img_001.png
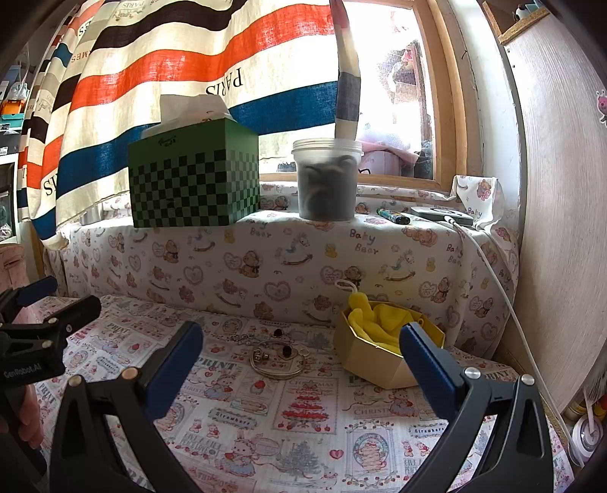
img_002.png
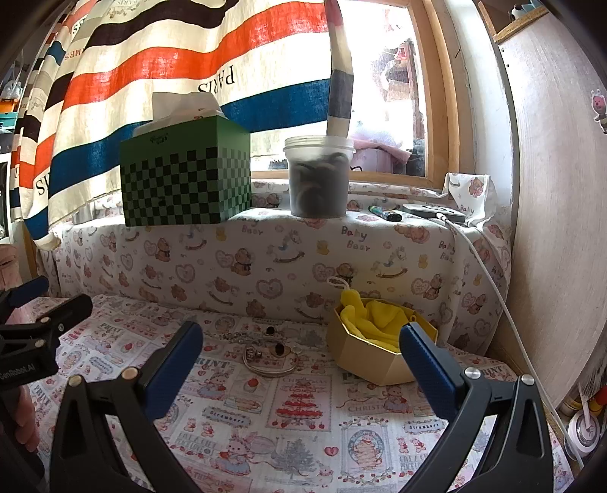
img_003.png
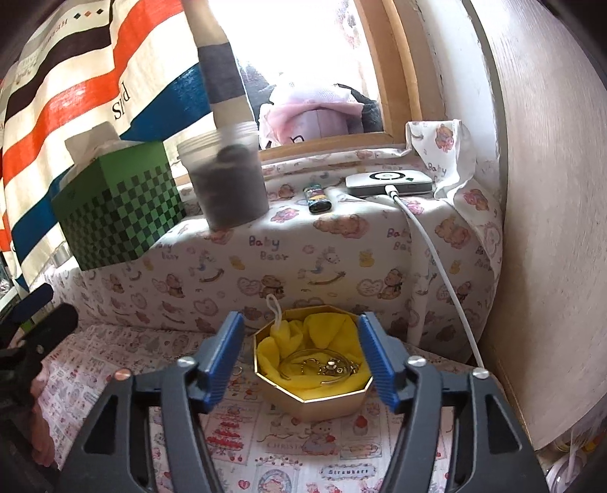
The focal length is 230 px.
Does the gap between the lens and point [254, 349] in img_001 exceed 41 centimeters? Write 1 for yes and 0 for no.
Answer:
0
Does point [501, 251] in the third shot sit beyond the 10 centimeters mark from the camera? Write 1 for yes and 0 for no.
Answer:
1
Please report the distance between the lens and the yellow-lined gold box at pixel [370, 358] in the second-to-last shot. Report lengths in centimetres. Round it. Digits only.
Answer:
19
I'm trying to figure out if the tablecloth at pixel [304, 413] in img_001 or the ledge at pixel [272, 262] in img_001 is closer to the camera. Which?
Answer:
tablecloth
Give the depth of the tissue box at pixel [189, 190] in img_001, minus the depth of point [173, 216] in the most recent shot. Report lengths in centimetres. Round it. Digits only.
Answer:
-5
